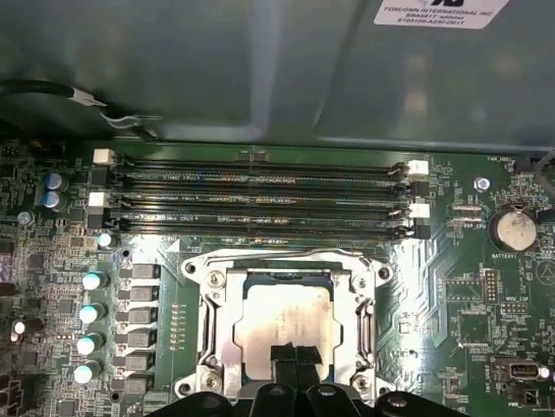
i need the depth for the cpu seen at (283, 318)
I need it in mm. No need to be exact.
189 millimeters.
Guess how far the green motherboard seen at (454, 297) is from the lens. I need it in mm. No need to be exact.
203 millimeters.
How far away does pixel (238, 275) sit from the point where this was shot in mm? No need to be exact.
192 millimeters.
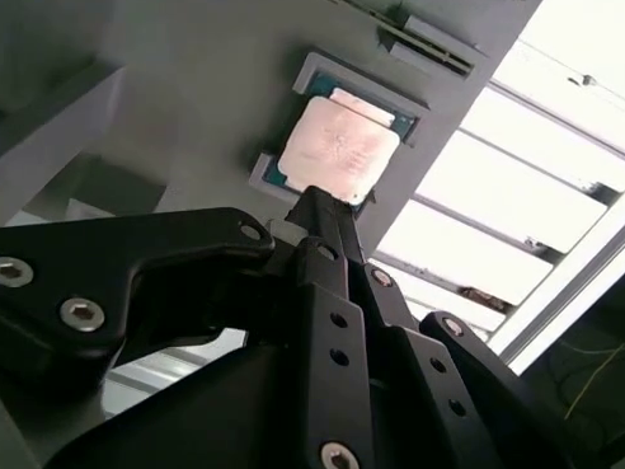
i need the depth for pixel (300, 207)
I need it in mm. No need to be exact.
158 millimeters.
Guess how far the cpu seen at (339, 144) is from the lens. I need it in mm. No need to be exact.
216 millimeters.
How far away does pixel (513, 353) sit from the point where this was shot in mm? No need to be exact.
308 millimeters.
